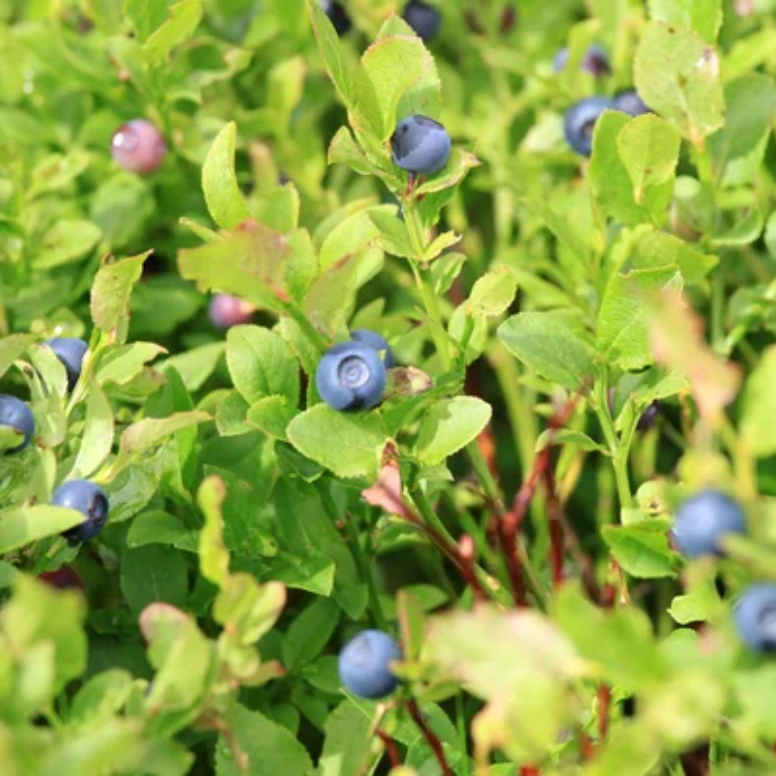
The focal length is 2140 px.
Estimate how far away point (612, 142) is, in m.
0.27
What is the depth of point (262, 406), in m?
0.24
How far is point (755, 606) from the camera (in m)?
0.19
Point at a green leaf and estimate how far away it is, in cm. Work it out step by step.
Position in the image: (679, 80)
Edge pixels: (652, 22), (709, 134)
Apparent size = √((709 − 652)² + (134 − 22)²) = 126 px
Real size ≈ 1.6 cm
Depth = focal length × real size / apparent size = 2140 × 1.6 / 126 = 27.2 cm
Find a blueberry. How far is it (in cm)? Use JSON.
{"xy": [771, 617], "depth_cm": 19.3}
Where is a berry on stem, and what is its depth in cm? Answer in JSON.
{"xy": [352, 377], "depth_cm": 23.8}
